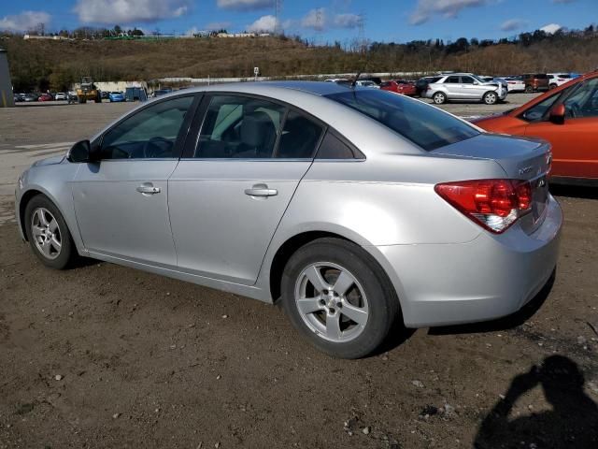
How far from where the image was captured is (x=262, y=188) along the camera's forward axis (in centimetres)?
315

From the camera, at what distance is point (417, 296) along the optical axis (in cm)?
275

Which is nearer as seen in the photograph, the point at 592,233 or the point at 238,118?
the point at 238,118

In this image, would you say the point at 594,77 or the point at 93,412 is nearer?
the point at 93,412

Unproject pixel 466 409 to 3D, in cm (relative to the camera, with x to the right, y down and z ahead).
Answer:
(84, 93, 264)

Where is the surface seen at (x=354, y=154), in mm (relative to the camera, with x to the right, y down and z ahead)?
(312, -391, 2951)

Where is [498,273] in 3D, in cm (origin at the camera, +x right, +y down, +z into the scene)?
(101, 25, 266)

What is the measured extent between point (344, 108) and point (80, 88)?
78.9 meters

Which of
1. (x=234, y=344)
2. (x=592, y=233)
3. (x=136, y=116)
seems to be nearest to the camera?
(x=234, y=344)

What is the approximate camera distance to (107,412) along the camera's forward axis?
8.99 ft

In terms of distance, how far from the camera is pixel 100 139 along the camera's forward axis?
4184mm

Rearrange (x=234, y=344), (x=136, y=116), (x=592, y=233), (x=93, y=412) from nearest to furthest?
(x=93, y=412), (x=234, y=344), (x=136, y=116), (x=592, y=233)

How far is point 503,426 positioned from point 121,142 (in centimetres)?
327

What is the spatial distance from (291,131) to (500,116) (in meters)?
4.62

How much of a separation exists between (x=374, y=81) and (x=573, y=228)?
31489 millimetres

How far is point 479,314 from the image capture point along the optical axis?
2.76m

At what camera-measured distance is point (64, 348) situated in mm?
3400

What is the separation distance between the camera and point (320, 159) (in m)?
3.04

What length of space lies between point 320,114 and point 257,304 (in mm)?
1561

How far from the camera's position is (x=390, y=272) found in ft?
9.09

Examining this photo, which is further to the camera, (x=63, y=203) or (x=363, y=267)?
(x=63, y=203)

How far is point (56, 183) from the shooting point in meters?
4.35

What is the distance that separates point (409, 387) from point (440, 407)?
22 centimetres
